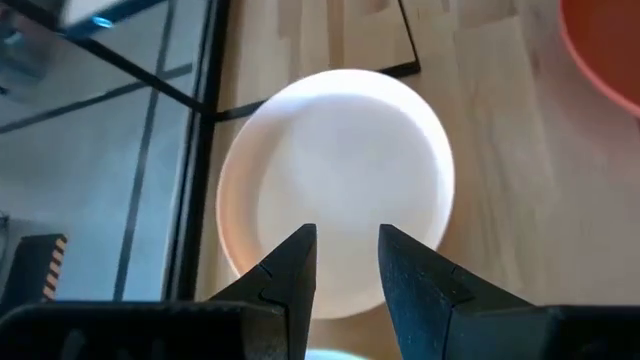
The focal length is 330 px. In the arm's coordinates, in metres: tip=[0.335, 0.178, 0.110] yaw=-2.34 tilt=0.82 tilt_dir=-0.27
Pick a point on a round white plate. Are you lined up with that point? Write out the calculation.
Round white plate: pixel (338, 163)
Going straight down, the gripper lands at: (423, 268)
Gap right in the picture ≈ -0.057 m
Gap up in the picture ≈ 0.084 m
Picture right, in the arm's axes = (cos(yaw), sin(yaw)) = (cos(-2.34), sin(-2.34)) = (-0.696, -0.718)
Picture up, in the arm's axes = (-sin(yaw), cos(yaw)) = (0.718, -0.696)
Move = gap right * picture right + gap up * picture up = -0.057 * (-0.696, -0.718) + 0.084 * (0.718, -0.696) = (0.100, -0.018) m
Target = tip + move = (0.335, 0.178) + (0.100, -0.018) = (0.435, 0.160) m
Length of the move = sqrt(0.100^2 + (-0.018)^2) = 0.102 m
Lined up (within 0.02 m)? 0.102 >= 0.02, so no
